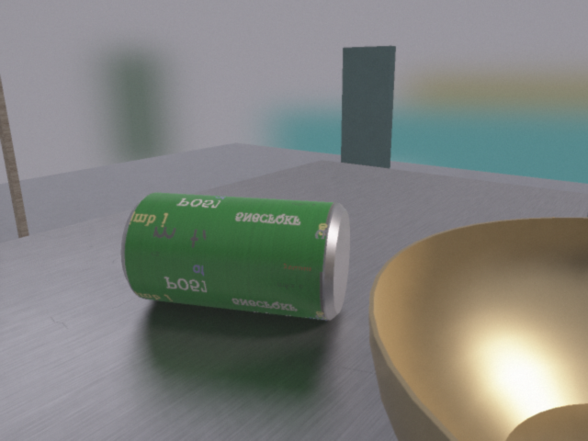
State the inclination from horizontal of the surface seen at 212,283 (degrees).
80 deg
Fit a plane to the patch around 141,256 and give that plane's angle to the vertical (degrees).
10 deg
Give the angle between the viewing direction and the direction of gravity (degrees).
73 deg
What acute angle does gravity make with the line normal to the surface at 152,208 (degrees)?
28 deg
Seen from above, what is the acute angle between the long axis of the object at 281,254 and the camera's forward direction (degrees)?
75 deg
